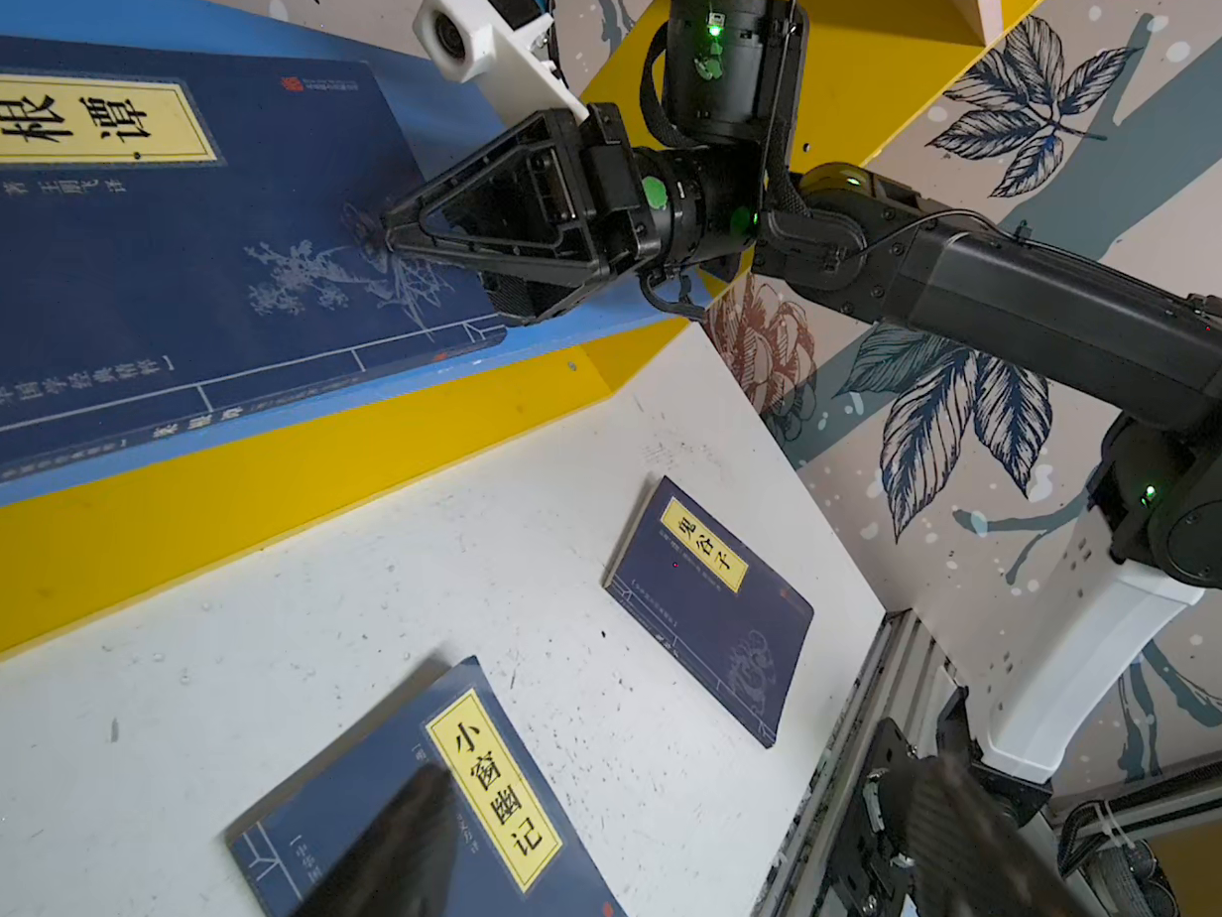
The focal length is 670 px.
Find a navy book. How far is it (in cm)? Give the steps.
Position in the image: (716, 605)
Edges: (635, 525), (790, 678)
Apparent span = sqrt((790 - 635)^2 + (678 - 525)^2) = 218 px
Real span: about 18.5 cm
Distance = focal length * real span / apparent span = 670 * 18.5 / 218 = 56.9 cm
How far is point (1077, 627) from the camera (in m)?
0.409
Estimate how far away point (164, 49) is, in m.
0.272
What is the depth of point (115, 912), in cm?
24.3
